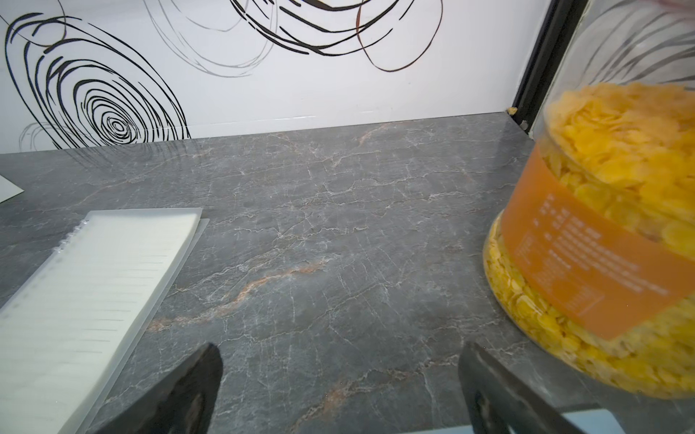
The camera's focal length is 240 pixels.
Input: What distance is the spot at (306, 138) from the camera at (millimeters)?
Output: about 406 mm
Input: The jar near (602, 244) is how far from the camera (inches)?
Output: about 4.2 in
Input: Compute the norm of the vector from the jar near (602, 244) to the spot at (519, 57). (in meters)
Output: about 0.393 m
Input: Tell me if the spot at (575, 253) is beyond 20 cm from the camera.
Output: no
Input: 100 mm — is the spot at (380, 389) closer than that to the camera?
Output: no
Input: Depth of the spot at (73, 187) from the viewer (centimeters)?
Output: about 37.8 cm
